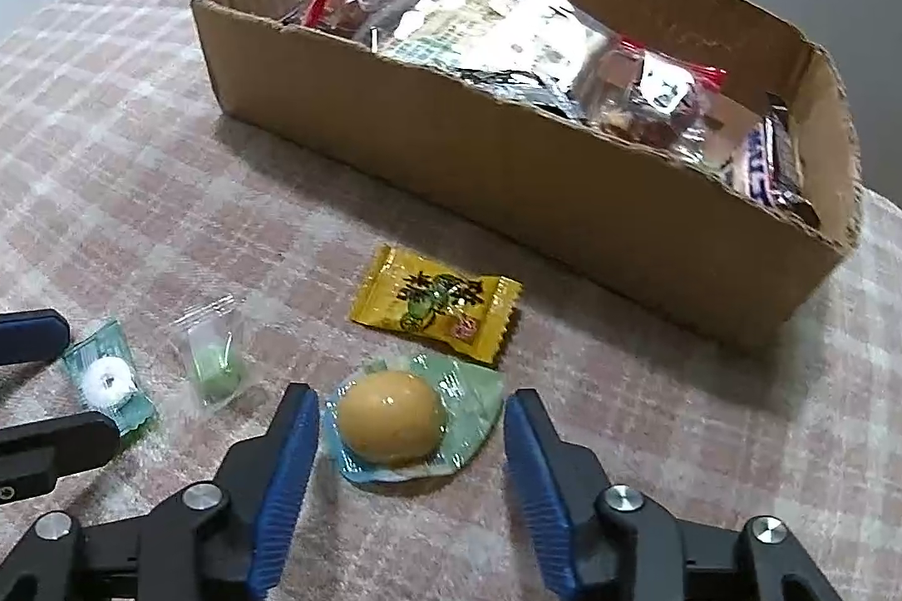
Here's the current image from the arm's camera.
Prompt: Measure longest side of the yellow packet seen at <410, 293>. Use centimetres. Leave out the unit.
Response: 4.9

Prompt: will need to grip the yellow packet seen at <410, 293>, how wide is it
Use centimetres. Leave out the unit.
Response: 2.5

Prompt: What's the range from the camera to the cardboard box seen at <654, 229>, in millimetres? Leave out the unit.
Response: 135

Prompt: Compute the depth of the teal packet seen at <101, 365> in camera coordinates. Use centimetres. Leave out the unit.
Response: 14.5

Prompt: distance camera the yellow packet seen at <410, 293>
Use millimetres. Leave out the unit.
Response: 162

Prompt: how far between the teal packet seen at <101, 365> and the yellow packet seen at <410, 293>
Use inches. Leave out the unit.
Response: 4.2

